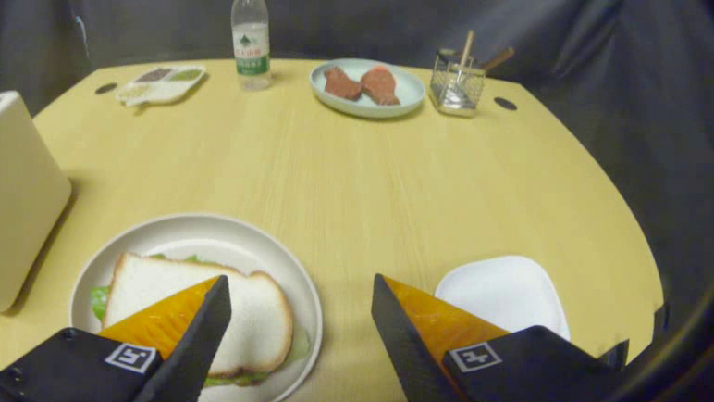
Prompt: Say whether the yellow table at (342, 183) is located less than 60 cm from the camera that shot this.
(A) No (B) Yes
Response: B

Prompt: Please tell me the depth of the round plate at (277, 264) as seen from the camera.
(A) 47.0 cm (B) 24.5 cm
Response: B

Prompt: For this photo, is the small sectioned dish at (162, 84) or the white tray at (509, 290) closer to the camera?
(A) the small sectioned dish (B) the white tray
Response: B

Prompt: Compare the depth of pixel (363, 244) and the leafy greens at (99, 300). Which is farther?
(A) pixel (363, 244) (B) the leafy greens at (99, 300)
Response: A

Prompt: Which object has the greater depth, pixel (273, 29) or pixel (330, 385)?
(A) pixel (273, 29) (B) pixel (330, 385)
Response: A

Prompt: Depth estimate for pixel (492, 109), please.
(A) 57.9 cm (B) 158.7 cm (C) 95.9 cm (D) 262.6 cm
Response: A

